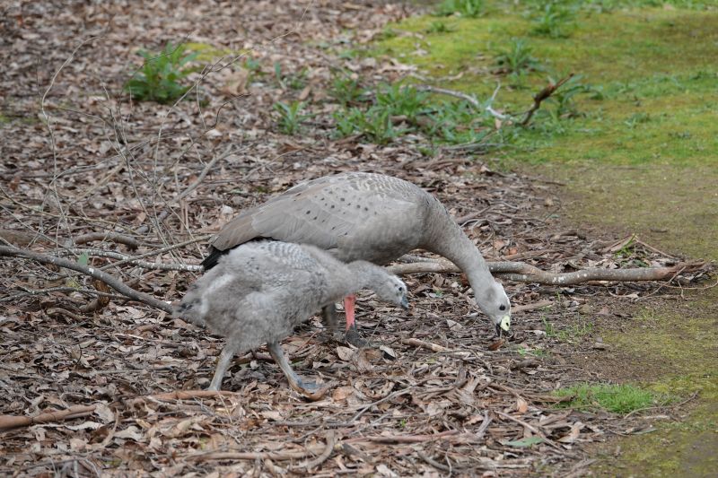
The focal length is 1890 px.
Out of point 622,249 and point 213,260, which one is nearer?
point 213,260

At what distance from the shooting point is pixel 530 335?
533 inches

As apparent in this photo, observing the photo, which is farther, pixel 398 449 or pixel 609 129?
pixel 609 129

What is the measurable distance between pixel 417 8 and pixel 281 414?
2346 centimetres

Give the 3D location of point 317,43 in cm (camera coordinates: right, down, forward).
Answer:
(-64, -300, 2897)

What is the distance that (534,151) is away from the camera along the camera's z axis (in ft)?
71.1

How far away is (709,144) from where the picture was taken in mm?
21234

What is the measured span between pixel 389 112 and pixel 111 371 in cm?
1079

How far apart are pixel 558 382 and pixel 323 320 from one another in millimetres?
2655

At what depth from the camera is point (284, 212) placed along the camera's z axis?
13328 mm

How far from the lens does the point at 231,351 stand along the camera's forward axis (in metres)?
11.4

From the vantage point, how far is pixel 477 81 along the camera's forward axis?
26.1 metres

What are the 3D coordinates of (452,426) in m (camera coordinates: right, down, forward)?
(0.53, 1.06, 10.70)

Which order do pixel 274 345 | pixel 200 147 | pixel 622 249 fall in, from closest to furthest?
1. pixel 274 345
2. pixel 622 249
3. pixel 200 147

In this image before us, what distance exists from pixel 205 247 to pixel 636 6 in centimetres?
1778

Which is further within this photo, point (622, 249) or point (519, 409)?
point (622, 249)

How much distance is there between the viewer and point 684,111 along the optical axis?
76.2 ft

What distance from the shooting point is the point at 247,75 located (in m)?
25.3

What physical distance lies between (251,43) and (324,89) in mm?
3814

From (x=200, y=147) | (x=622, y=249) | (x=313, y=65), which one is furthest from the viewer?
(x=313, y=65)

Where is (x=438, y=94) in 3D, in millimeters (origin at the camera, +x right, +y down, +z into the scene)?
(1054, -1918, 25062)

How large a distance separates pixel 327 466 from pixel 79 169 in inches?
333

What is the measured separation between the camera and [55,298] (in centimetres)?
1371
